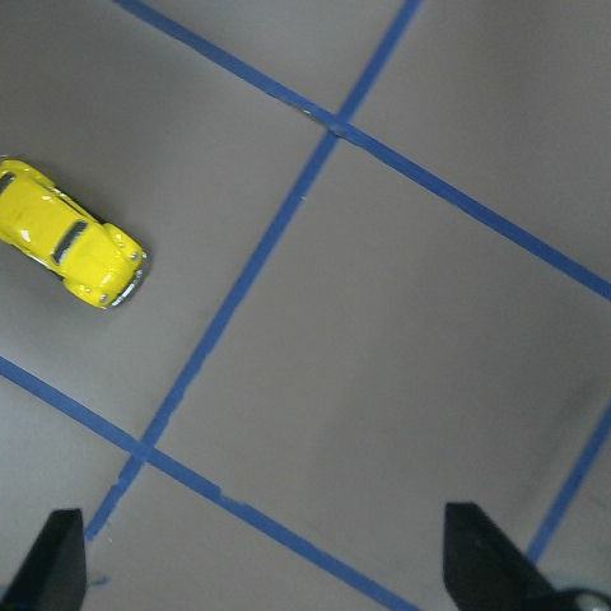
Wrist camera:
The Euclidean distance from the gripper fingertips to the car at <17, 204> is 0.25 m.
